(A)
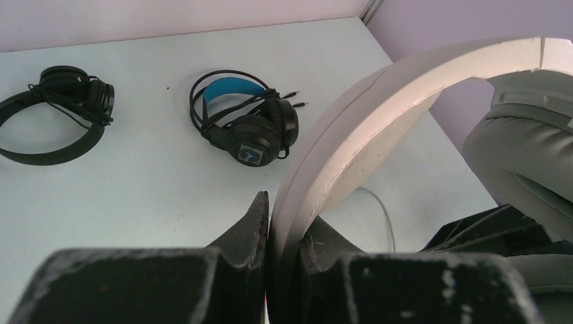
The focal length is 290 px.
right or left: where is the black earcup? left
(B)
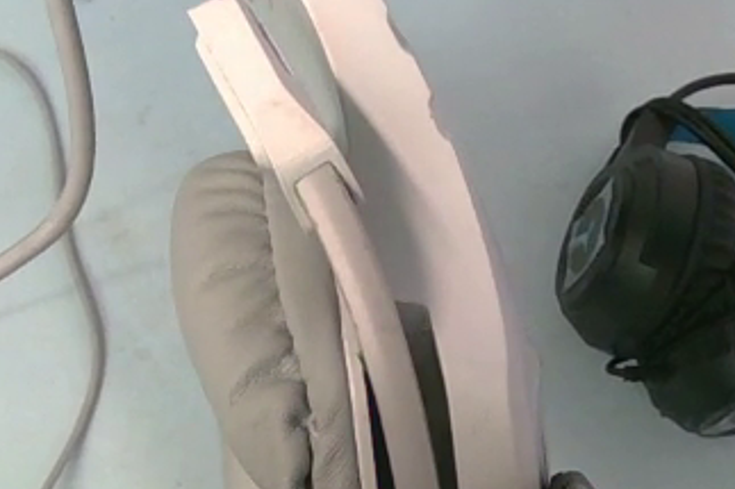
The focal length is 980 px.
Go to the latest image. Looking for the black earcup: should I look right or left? right
